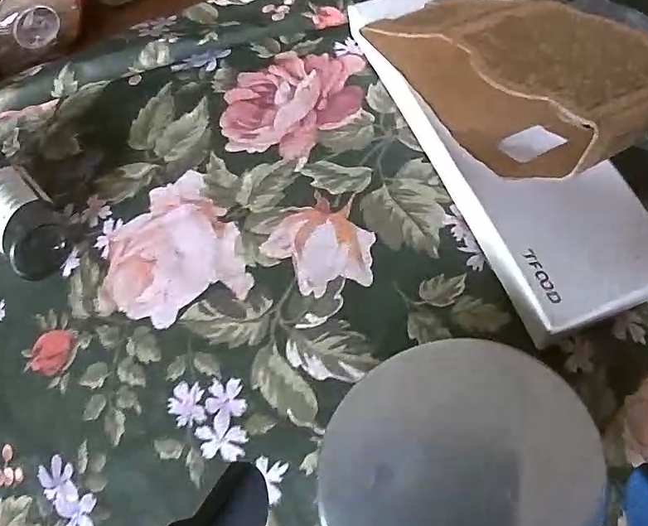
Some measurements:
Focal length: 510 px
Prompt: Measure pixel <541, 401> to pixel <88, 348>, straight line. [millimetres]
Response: 140 mm

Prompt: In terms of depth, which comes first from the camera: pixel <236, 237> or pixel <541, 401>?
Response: pixel <541, 401>

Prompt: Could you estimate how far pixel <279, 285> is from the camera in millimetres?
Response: 154 mm

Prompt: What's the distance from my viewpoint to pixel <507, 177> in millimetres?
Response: 136 mm

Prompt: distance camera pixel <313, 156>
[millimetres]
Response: 174 mm

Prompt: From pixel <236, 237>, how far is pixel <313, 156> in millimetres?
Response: 38 mm

